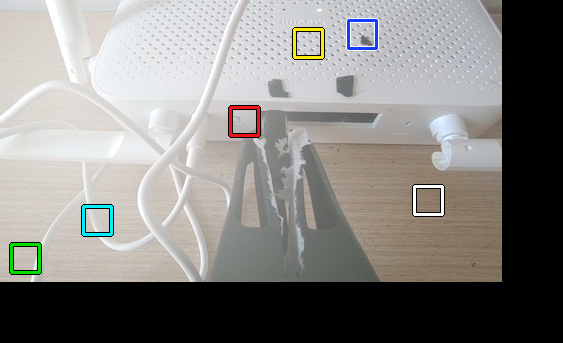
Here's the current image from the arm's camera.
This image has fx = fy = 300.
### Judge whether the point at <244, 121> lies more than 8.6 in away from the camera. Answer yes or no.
No.

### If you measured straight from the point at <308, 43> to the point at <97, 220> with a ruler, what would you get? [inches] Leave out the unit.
5

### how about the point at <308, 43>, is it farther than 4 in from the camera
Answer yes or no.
Yes.

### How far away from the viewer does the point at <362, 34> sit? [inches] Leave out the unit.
6

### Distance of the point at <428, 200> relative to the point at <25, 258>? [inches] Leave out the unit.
7

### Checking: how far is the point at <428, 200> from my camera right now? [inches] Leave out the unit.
5

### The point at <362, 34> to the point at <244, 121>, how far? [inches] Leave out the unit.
3

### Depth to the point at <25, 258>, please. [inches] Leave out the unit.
5

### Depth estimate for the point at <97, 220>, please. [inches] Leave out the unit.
5

